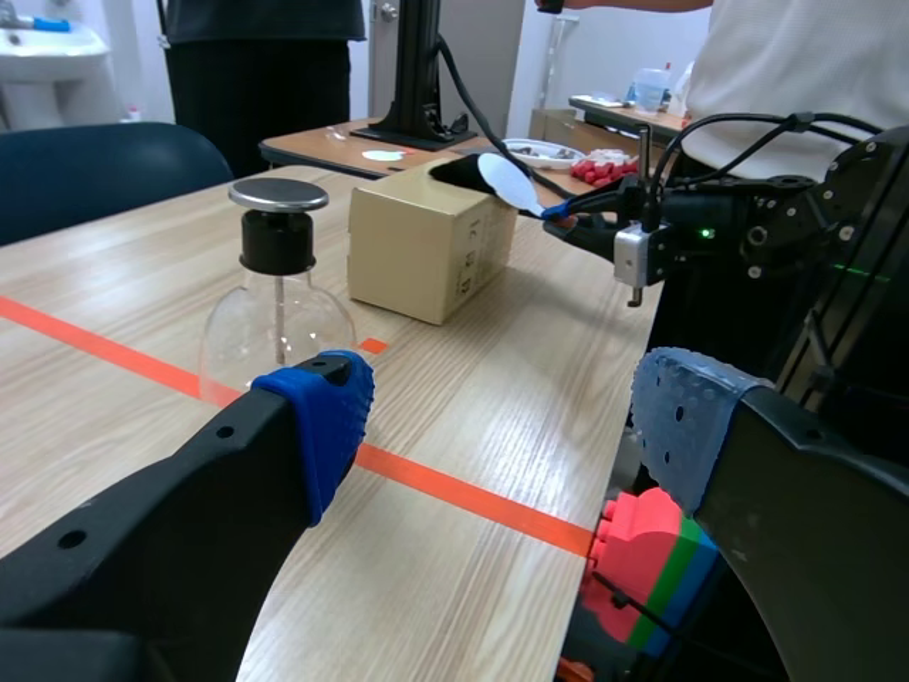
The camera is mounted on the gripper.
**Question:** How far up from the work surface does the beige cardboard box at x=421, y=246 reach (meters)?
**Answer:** 0.104

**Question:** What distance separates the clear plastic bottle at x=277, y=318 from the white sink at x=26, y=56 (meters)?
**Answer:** 2.363

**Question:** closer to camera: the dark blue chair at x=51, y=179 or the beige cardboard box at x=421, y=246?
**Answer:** beige cardboard box

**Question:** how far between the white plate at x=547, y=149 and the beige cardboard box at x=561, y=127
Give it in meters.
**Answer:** 1.232

